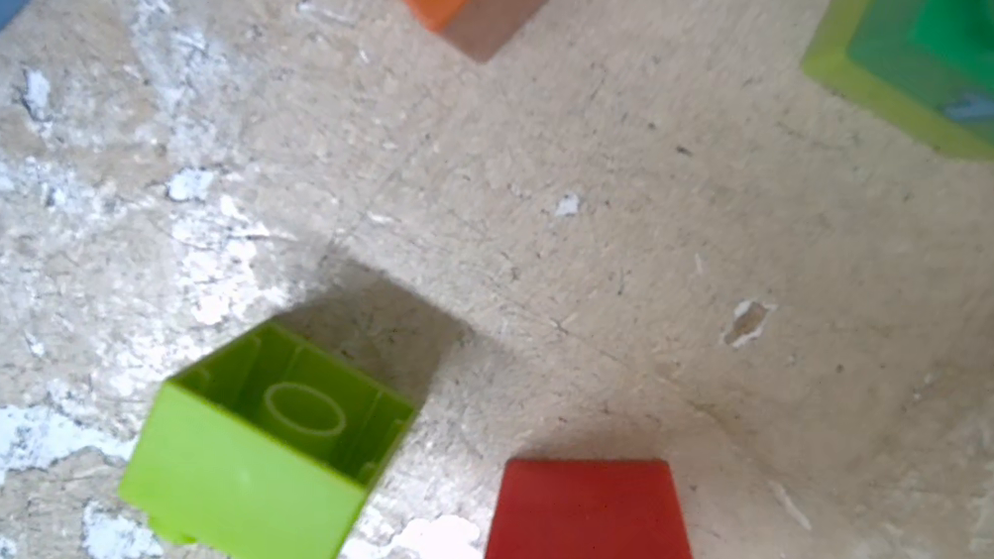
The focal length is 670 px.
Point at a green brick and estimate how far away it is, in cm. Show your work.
Position in the image: (270, 434)
Opposite edges: (156, 396), (361, 510)
Apparent size = √((361 - 156)² + (510 - 396)²) = 235 px
Physical size ≈ 3.1 cm
Depth = focal length × physical size / apparent size = 670 × 3.1 / 235 = 8.8 cm
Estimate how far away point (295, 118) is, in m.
0.113
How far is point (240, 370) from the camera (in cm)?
10.5
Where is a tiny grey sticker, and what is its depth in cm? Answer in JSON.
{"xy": [976, 108], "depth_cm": 8.5}
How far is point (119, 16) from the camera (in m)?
0.109
